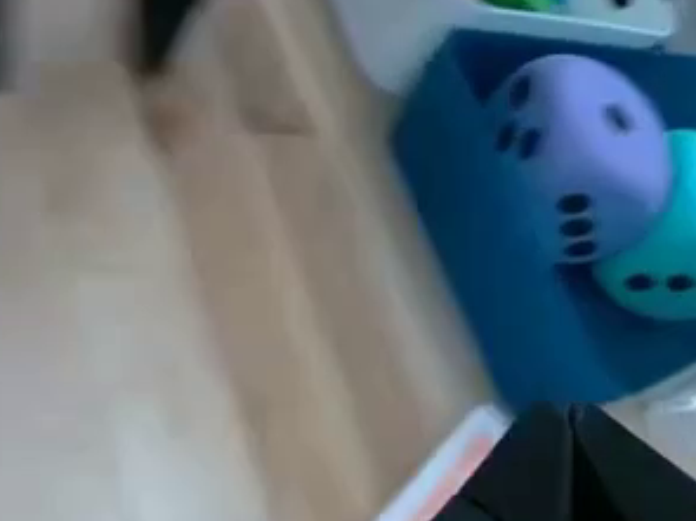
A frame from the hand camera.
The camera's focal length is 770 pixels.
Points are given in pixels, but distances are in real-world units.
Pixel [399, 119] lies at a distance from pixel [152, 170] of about 12.3 centimeters.
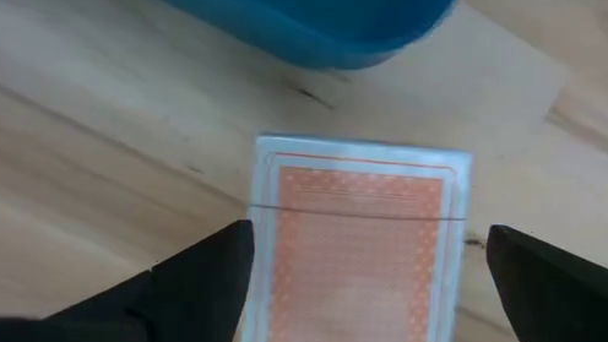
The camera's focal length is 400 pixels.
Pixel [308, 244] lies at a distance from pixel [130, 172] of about 6.4 centimeters.
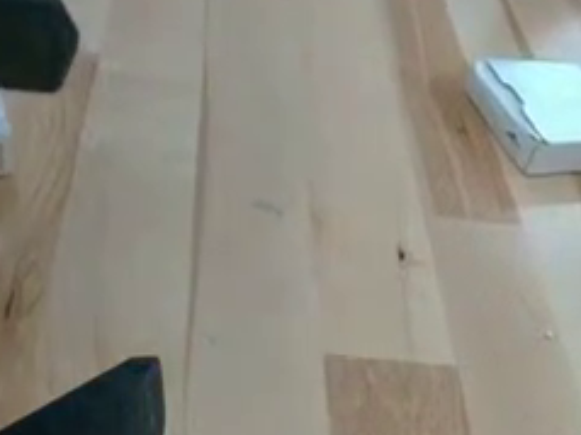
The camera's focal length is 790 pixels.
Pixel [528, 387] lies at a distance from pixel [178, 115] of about 17.1 centimeters.
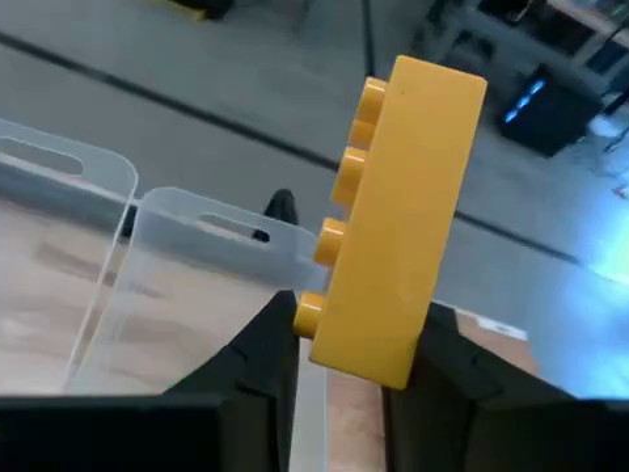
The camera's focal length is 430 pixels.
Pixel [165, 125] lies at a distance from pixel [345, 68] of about 148.6 centimeters.
